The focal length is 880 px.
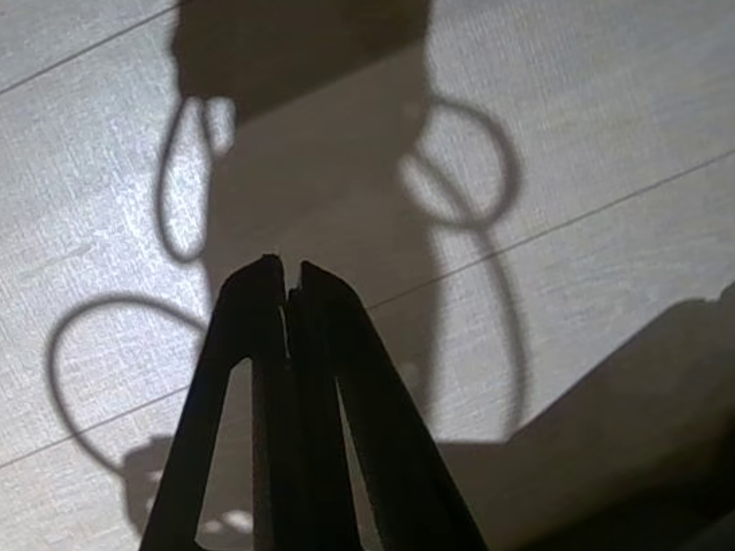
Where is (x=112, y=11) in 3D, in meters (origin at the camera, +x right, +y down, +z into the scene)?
(-0.136, -0.141, 0.458)

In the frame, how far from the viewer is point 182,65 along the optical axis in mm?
470

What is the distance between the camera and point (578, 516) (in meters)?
0.568

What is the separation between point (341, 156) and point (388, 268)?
0.228 ft

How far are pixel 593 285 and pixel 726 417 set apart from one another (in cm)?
12.0

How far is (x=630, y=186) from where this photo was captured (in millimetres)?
524

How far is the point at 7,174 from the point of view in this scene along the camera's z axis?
46.7 centimetres

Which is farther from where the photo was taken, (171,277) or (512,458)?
(512,458)

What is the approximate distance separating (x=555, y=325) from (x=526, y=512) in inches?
4.77

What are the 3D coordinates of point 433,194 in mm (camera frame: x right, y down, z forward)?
(34, -45, 508)

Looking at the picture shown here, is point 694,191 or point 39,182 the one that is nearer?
point 39,182

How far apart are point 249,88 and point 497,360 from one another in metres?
0.214

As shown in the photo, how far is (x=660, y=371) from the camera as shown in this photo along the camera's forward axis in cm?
55.3

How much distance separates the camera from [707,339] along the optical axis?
0.552m

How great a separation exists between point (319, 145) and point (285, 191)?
0.101ft

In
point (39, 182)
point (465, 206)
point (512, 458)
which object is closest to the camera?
point (39, 182)

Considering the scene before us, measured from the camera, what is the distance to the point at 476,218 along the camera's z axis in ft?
1.689

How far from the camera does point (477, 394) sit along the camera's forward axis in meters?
0.539

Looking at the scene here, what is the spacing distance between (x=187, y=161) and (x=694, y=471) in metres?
0.360

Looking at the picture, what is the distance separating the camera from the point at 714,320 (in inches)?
21.65

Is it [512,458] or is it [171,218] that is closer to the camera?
[171,218]

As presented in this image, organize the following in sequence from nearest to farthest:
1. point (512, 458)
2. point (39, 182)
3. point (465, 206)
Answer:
point (39, 182)
point (465, 206)
point (512, 458)

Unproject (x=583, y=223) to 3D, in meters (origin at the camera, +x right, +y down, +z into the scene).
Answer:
(0.118, -0.028, 0.525)
